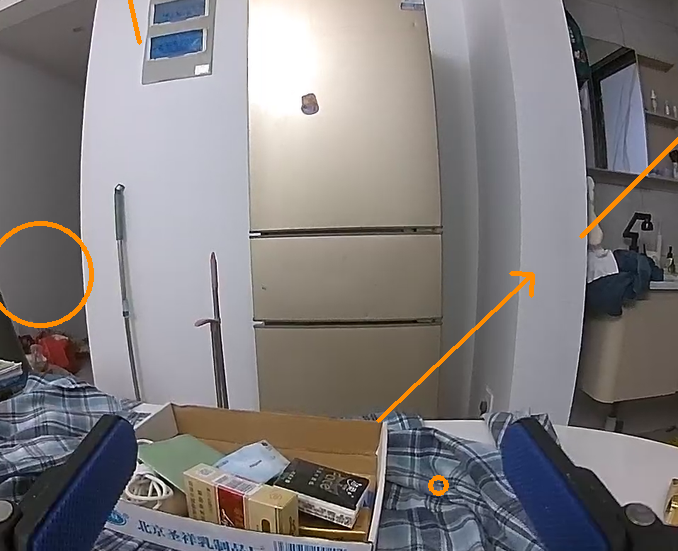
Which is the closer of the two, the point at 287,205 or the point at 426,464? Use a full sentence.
Between the point at 287,205 and the point at 426,464, the one more in the foreground is the point at 426,464.
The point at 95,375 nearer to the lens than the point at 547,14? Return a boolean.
false
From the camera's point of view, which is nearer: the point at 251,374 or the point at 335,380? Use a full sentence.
Of the point at 251,374 and the point at 335,380, the shallower in depth is the point at 335,380.
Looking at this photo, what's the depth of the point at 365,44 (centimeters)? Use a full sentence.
By my estimate, the point at 365,44 is 111.4 cm from the camera.
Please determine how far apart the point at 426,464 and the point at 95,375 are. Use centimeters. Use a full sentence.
The actual distance between the point at 426,464 and the point at 95,375 is close to 188.3 cm.
